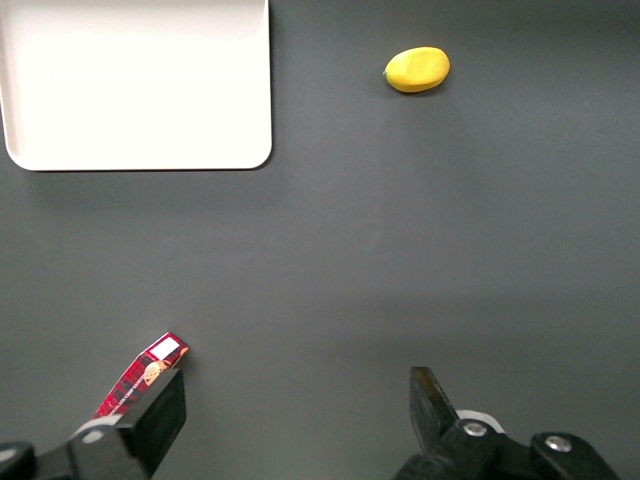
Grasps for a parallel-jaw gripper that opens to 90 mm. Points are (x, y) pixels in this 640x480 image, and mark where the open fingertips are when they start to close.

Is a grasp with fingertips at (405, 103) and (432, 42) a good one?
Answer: Yes

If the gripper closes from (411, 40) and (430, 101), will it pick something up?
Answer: Yes

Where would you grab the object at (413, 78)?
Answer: [[408, 46], [421, 99]]

